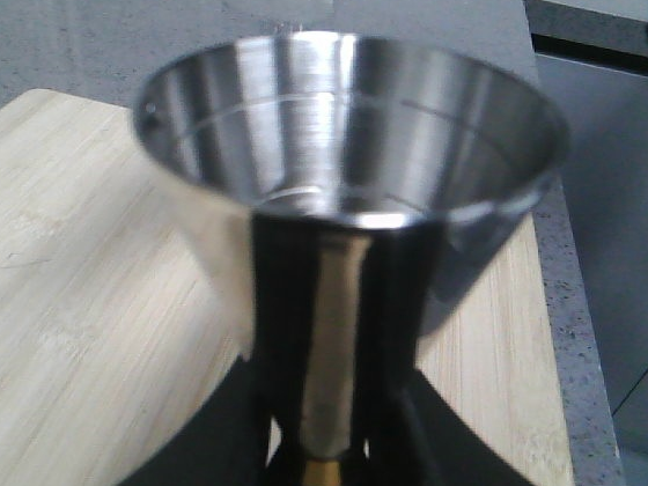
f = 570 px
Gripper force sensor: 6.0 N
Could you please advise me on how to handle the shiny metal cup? Grip it firmly but gently around its sides and keep it upright, as smooth metal can slip.
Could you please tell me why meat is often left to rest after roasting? Resting helps the meat keep more of its juices when it is carved.
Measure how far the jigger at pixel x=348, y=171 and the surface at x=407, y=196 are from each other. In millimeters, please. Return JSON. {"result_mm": 10}
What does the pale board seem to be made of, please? It seems to be made of light-coloured wood or bamboo.
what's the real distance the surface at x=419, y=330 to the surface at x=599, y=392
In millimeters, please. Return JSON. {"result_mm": 200}
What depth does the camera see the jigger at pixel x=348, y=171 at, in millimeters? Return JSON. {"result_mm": 89}
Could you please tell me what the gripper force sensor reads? It reads 6.0 N.
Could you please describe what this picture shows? A shiny metal cup with flared sides is seen up close above a light wooden board, which rests on a grey speckled counter.
